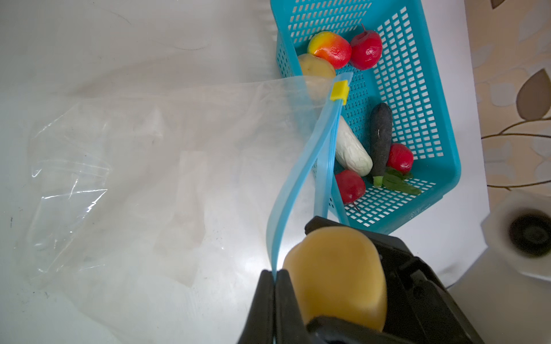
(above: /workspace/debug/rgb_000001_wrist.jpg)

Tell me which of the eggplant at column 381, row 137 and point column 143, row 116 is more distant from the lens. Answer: The eggplant at column 381, row 137
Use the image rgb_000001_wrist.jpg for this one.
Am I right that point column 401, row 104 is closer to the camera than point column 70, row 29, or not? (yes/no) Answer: No
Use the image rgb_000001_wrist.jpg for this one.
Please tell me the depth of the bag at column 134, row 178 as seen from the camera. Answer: 27.6 cm
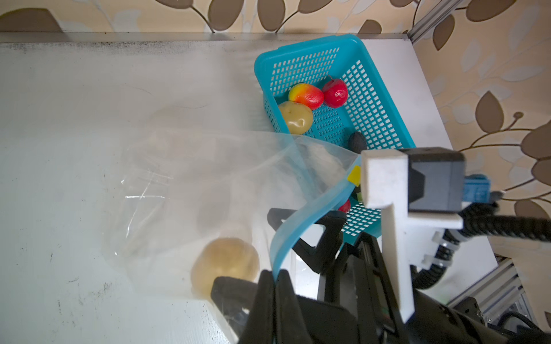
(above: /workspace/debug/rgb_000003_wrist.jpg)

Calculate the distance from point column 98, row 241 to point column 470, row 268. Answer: 85.0 cm
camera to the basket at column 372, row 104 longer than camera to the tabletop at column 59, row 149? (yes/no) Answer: Yes
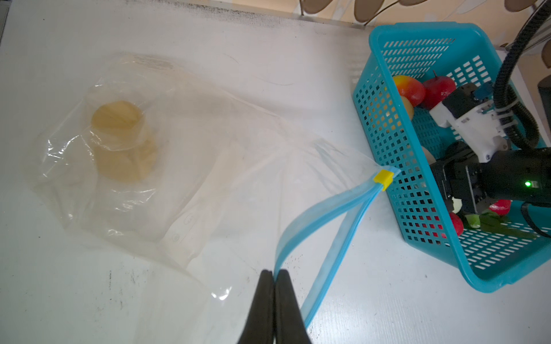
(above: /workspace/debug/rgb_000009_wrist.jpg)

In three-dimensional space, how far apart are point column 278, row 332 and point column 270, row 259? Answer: 22.0 cm
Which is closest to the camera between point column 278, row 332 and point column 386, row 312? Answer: Point column 278, row 332
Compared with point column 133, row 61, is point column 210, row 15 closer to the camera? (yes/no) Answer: No
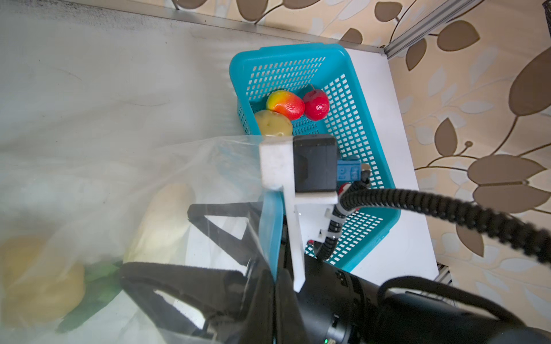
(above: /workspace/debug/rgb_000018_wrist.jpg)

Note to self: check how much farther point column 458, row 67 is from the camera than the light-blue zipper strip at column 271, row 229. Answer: 45.0 cm
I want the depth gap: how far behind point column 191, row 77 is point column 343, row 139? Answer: 9.6 cm
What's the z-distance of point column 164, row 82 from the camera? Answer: 31.7 cm
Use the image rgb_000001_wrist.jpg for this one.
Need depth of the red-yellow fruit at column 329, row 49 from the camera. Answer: 32.8 cm
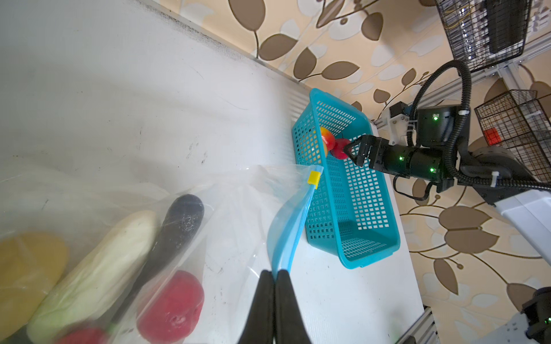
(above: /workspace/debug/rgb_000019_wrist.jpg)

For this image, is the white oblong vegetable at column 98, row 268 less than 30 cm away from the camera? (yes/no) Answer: Yes
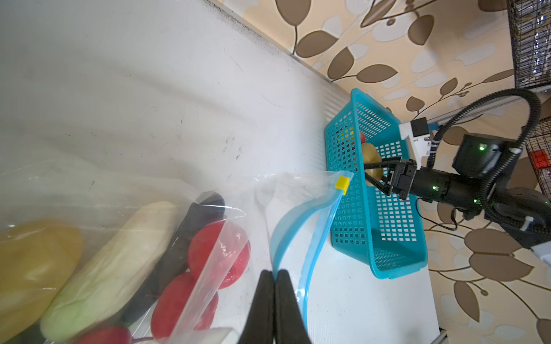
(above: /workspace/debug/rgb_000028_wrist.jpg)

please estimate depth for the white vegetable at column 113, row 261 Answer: 17.2 cm
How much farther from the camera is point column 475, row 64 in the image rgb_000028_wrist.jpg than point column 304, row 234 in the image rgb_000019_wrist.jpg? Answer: 10.9 cm
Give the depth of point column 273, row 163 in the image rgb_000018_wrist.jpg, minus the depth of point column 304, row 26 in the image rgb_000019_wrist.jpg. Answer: -35.1 cm
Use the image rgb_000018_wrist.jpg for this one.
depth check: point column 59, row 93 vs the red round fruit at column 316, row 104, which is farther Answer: The red round fruit at column 316, row 104
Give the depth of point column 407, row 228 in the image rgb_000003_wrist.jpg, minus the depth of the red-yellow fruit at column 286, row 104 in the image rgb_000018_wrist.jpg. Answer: -26.7 cm
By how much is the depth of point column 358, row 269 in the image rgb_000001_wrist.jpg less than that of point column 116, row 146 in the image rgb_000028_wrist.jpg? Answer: 13.2 cm
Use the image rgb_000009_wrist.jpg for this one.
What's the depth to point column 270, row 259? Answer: 27.2 cm
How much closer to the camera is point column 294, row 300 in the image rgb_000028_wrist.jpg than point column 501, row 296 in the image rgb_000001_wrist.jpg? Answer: 2.8 cm
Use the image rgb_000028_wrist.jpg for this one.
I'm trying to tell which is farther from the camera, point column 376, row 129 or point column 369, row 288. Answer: Point column 376, row 129
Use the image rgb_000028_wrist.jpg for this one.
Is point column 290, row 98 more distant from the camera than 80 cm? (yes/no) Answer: No
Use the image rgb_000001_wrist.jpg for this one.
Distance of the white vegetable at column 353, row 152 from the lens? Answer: 33.4 cm
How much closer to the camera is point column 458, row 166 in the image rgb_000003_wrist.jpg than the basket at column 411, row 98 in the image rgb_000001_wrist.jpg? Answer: 26.6 cm
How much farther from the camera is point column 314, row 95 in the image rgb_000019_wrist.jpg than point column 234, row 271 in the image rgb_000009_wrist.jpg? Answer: 15.3 cm
